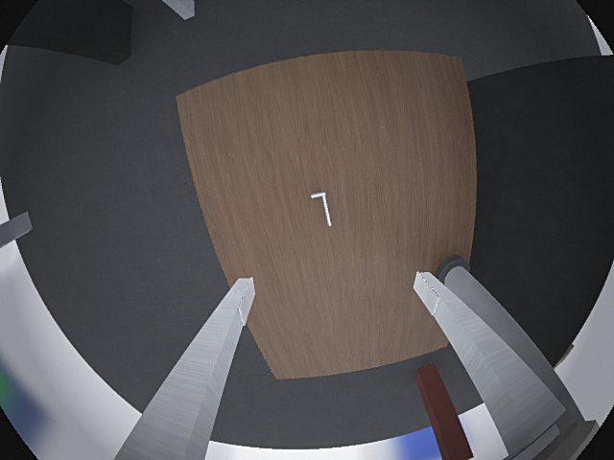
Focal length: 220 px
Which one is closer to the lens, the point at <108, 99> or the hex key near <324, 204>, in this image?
The nearer one is the hex key near <324, 204>.

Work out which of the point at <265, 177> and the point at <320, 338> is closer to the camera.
Should be the point at <265, 177>.

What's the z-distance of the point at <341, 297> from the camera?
Depth: 42.9 cm.

